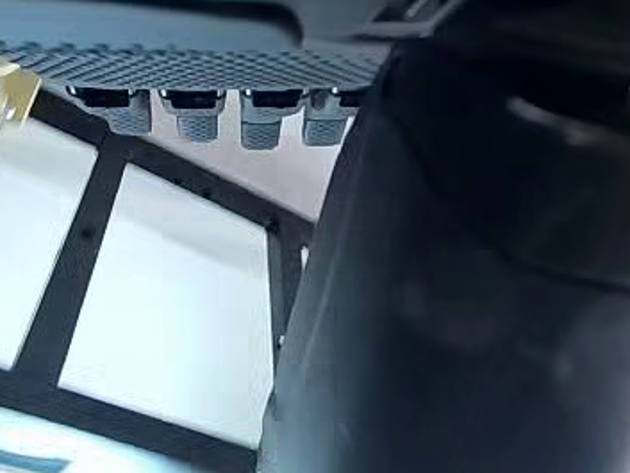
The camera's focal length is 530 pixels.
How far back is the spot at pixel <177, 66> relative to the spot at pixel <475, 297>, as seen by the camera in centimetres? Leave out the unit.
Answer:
2
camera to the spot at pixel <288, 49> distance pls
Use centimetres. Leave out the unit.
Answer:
7
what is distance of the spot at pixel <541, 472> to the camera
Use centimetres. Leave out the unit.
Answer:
6
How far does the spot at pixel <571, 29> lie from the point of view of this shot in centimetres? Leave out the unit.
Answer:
5
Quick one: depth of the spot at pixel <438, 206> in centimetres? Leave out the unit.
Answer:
5
